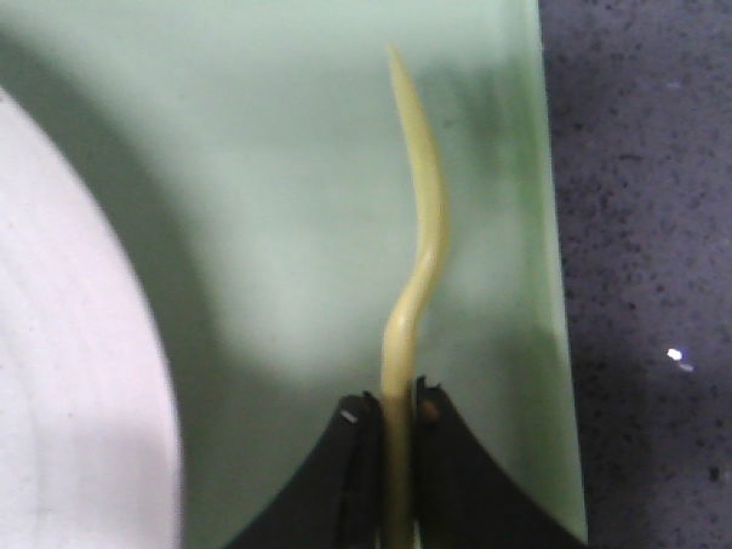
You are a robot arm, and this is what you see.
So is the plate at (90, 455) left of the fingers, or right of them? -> left
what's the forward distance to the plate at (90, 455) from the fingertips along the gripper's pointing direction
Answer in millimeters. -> about 15 millimeters
